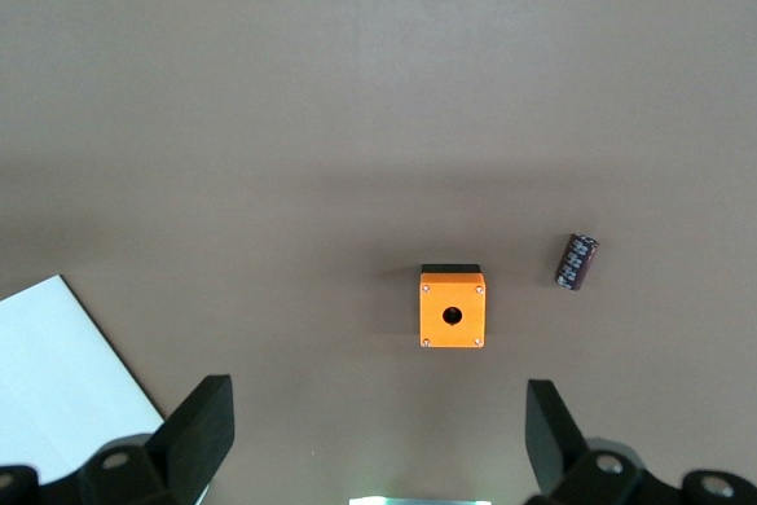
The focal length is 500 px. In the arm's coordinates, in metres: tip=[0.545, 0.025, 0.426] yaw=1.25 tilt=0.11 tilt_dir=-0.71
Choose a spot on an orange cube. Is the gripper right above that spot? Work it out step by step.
Orange cube: at (452, 307)
Spot straight below the gripper: (419, 181)
Offset right in the picture ≈ 0.036 m
Offset up in the picture ≈ -0.134 m
Picture right, in the arm's axes = (cos(yaw), sin(yaw)) = (cos(1.25), sin(1.25)) = (0.315, 0.949)
Picture up, in the arm's axes = (-sin(yaw), cos(yaw)) = (-0.949, 0.315)
Move = offset right · picture right + offset up · picture up = 0.036 · (0.315, 0.949) + (-0.134) · (-0.949, 0.315) = (0.139, -0.008) m
Goal = tip + move = (0.545, 0.025) + (0.139, -0.008) = (0.684, 0.017) m
Length of the move = √(0.139² + (-0.008)²) = 0.139 m
Lined up (within 0.02 m)? 0.139 ≥ 0.02, so no
